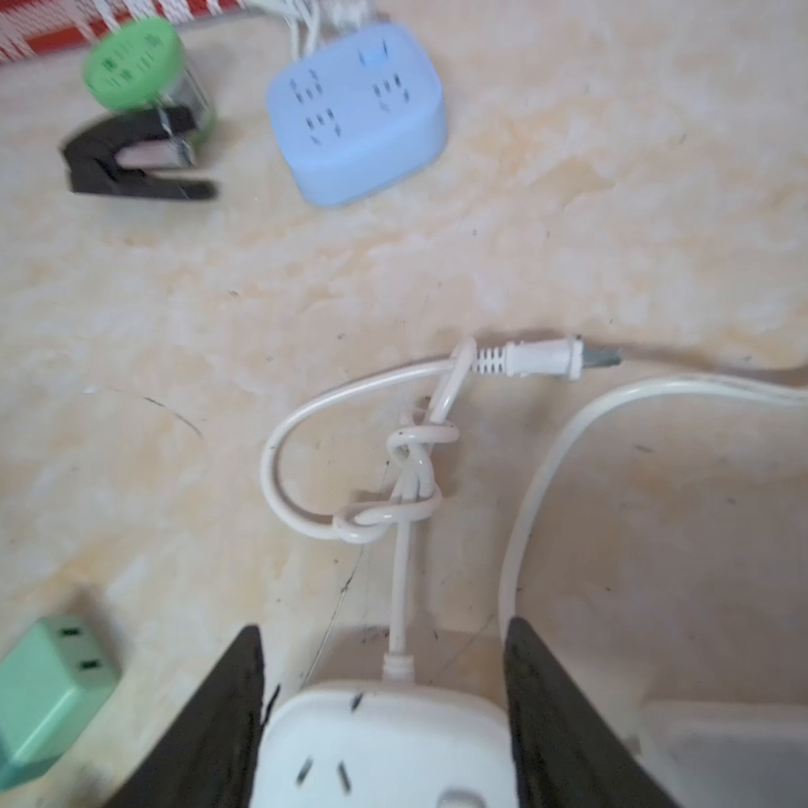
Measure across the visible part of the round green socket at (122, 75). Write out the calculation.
True size ≈ 6.6 cm
Endpoints: (91, 94), (180, 40)
Size in the image = √((180 - 91)² + (94 - 40)²) = 104 px
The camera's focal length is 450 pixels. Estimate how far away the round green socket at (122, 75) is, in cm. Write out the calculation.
Distance = focal length × true size / size in the image = 450 × 6.6 / 104 = 28.6 cm
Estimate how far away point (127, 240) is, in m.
0.31
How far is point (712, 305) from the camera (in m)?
0.20
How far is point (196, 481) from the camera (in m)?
0.23
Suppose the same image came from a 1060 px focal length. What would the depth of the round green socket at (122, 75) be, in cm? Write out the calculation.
Distance = focal length × true size / size in the image = 1060 × 6.6 / 104 = 67.3 cm
